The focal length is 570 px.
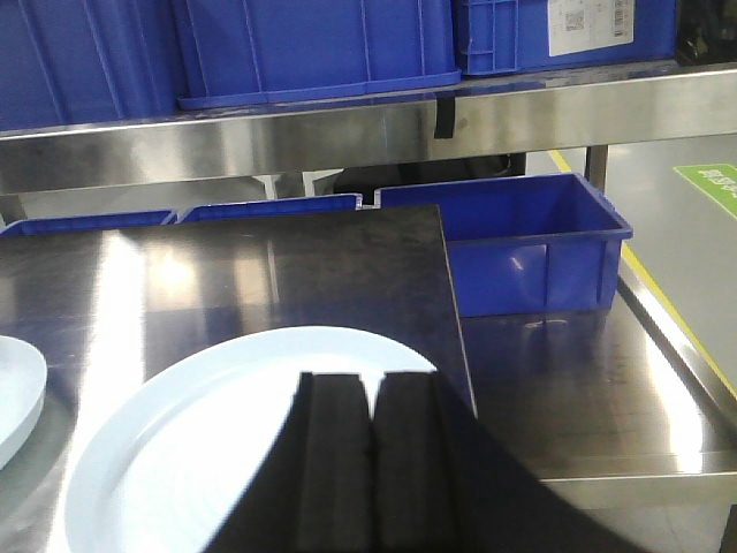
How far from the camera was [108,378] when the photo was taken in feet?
1.21

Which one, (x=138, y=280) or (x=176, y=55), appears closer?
(x=138, y=280)

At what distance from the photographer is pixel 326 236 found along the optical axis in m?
0.53

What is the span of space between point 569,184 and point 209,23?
2.630 feet

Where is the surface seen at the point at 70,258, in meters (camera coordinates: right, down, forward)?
(-0.285, 0.000, 0.552)

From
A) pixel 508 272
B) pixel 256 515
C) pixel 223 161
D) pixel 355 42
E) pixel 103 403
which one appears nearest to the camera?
pixel 256 515

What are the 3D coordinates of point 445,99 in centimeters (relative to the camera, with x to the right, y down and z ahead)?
(7.1, -14.7, 53.2)

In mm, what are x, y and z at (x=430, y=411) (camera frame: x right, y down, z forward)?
(11, 27, 100)

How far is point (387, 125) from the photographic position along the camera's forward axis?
547 millimetres

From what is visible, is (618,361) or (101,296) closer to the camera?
(101,296)

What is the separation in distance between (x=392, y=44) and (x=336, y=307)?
41.3cm

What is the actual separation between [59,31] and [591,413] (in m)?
0.85

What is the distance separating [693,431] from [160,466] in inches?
30.25

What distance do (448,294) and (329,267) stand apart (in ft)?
0.36

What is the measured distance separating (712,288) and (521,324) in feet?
3.21

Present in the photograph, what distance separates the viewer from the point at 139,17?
64.4cm

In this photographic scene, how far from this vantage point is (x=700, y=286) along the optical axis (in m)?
1.75

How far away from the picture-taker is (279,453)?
3.55 inches

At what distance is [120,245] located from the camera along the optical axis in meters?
0.56

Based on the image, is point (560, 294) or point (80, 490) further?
point (560, 294)

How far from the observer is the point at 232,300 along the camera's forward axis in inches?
17.67

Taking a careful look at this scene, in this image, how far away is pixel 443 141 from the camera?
551 mm

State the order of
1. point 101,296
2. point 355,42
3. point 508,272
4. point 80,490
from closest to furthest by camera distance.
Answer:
point 80,490 < point 101,296 < point 355,42 < point 508,272
